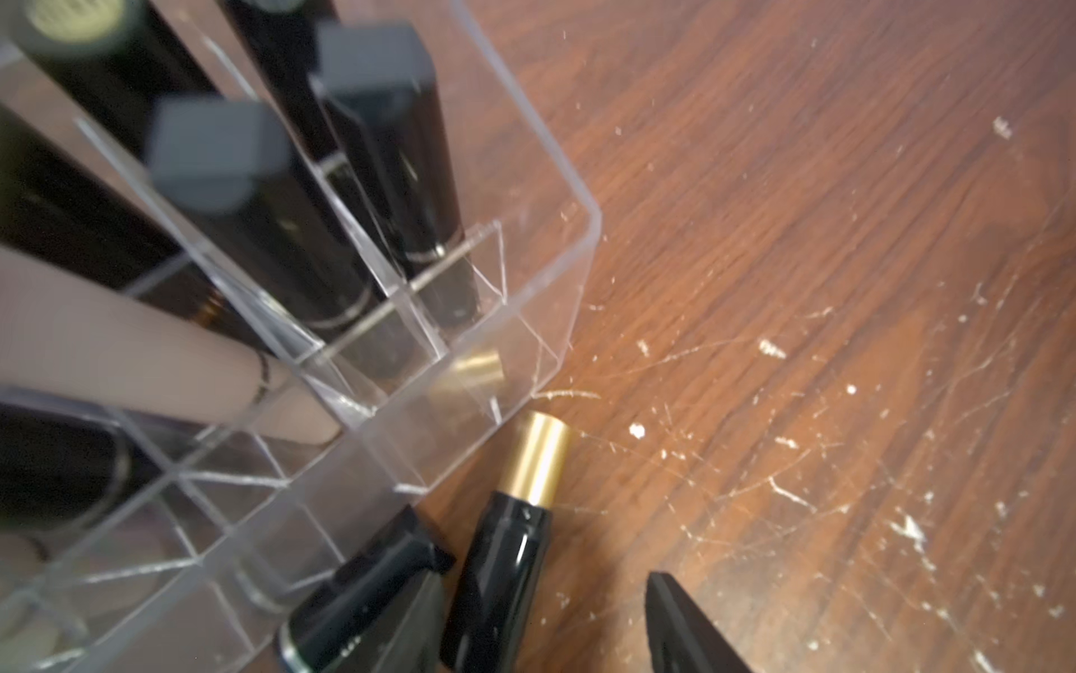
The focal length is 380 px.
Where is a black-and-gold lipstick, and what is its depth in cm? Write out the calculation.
Location: (502, 566)
Endpoints: (474, 536), (543, 555)
Apparent span = √((543 - 474)² + (555 - 536)²) = 72 px
Actual span ≈ 1.9 cm
Distance from the camera = focal length × actual span / apparent span = 380 × 1.9 / 72 = 10.0 cm
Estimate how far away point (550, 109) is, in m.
0.167
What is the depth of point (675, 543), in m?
0.117
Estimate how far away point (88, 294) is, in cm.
6.0
